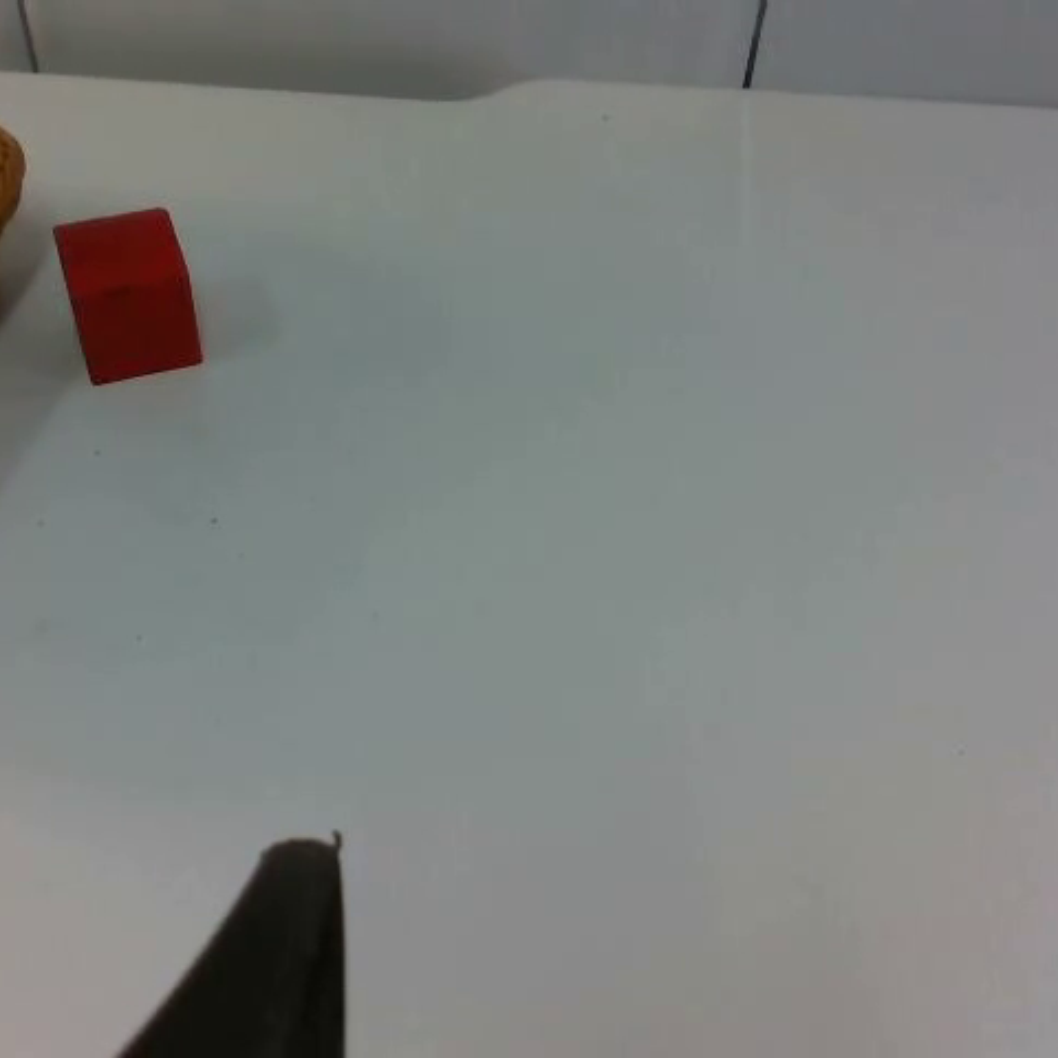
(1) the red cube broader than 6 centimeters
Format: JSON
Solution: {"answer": false}
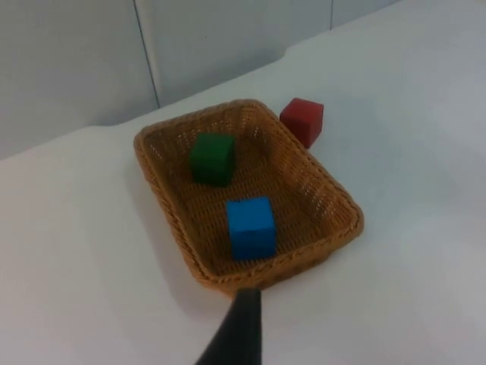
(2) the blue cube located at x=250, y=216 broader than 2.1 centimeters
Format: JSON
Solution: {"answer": true}
